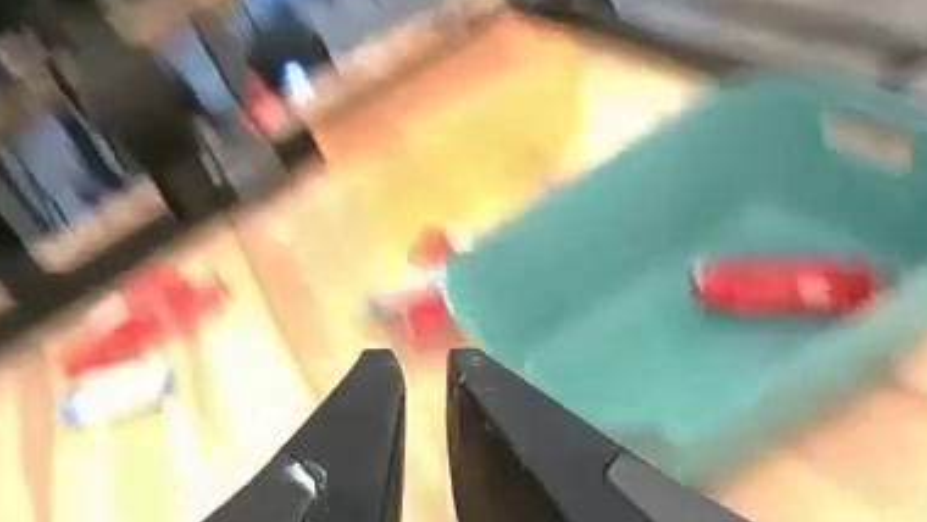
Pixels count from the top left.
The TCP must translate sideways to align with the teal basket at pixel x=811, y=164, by 18.5 centimetres right.
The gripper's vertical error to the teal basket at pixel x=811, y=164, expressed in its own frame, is 2.9 centimetres down.
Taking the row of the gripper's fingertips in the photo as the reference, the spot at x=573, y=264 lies above it.
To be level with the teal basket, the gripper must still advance 24.3 centimetres.
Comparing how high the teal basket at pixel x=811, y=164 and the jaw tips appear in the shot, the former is higher.
